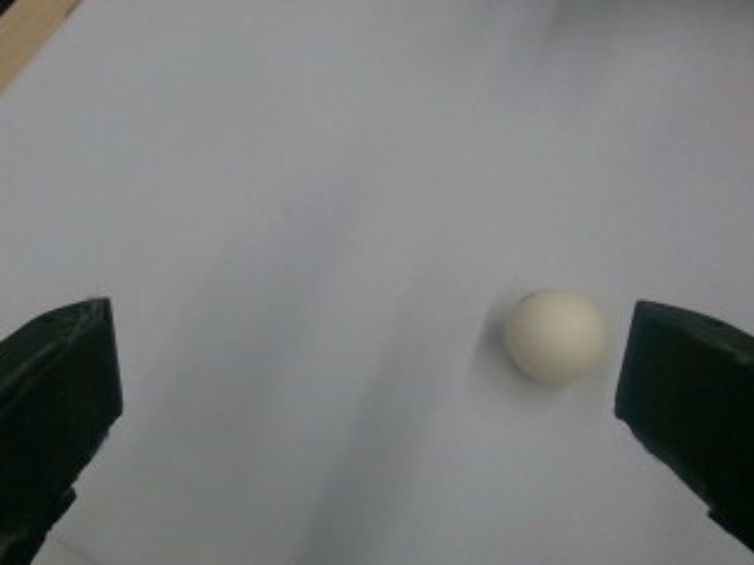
- Looking at the picture, what's the actual width of the ball? Tell me briefly.
- About 0.040 m across.
- Checking: how far is the ball from my camera right now? Answer in a sentence.
- It's roughly 0.203 m from the lens.
